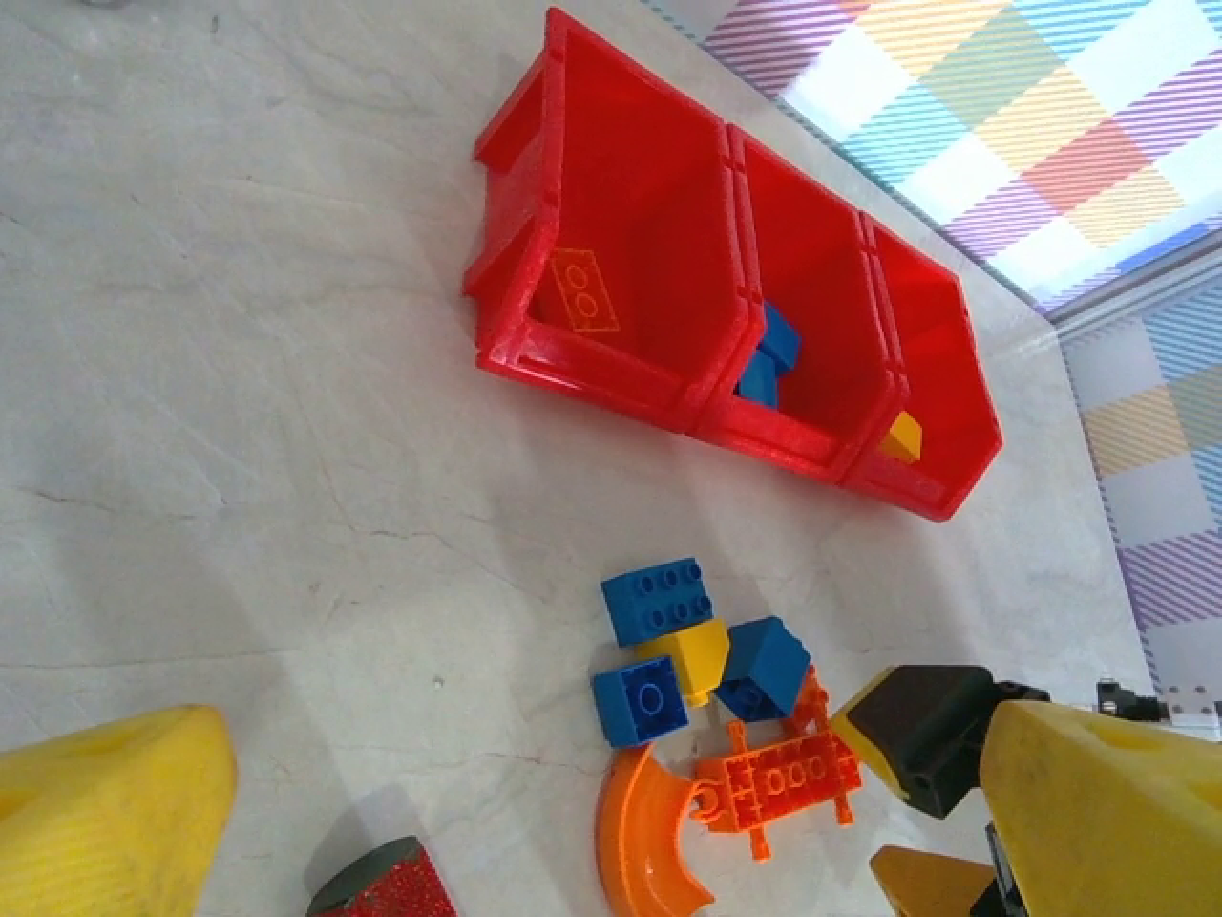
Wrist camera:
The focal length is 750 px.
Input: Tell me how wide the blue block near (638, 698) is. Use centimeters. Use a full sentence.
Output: To grasp the blue block near (638, 698), the gripper must open about 3.6 centimeters.
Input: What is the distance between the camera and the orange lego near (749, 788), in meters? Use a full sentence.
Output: From the lens, the orange lego near (749, 788) is about 0.340 meters away.
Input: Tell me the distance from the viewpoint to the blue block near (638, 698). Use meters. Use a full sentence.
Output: In this image, the depth of the blue block near (638, 698) is roughly 0.321 meters.
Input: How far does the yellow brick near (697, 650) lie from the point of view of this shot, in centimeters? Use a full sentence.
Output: Relative to the camera, the yellow brick near (697, 650) sits at a depth of 33.9 centimeters.
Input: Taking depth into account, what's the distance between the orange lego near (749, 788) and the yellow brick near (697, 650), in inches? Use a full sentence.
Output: Taking depth into account, the orange lego near (749, 788) and the yellow brick near (697, 650) are 2.7 inches apart.
